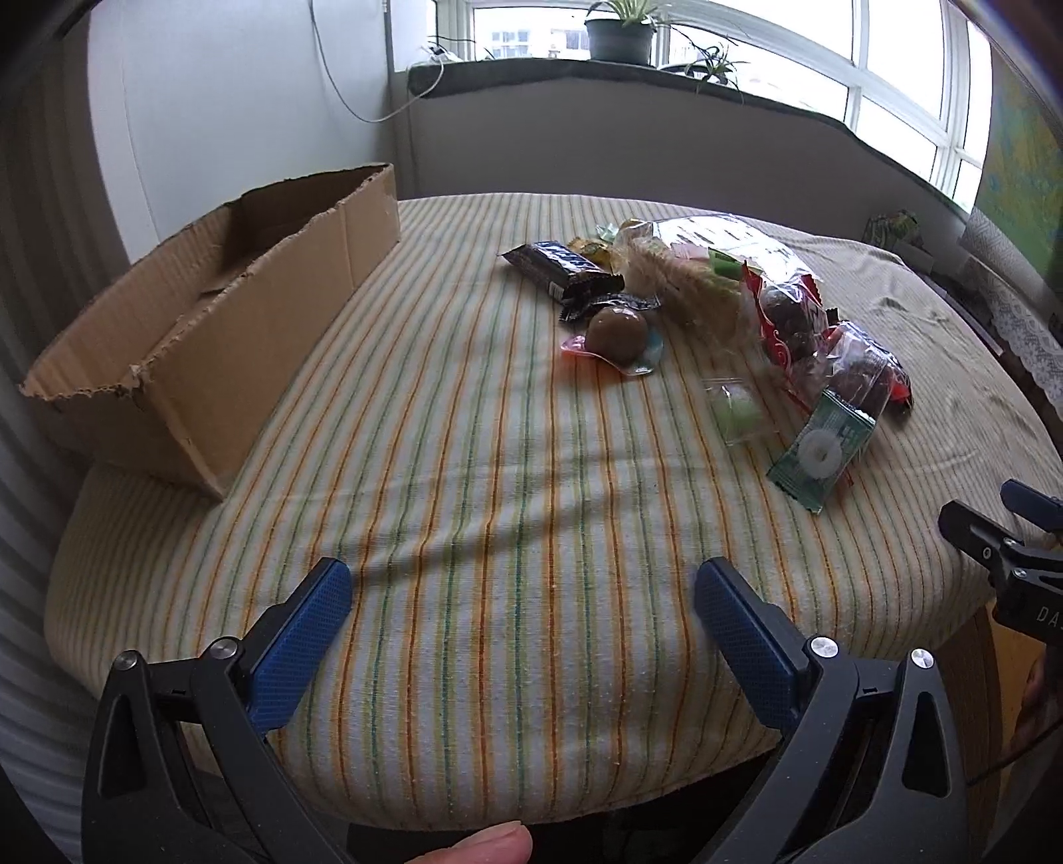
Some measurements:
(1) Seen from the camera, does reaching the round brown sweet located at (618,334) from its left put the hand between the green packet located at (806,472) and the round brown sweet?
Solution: no
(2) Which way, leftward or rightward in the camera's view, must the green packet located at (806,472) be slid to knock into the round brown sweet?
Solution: leftward
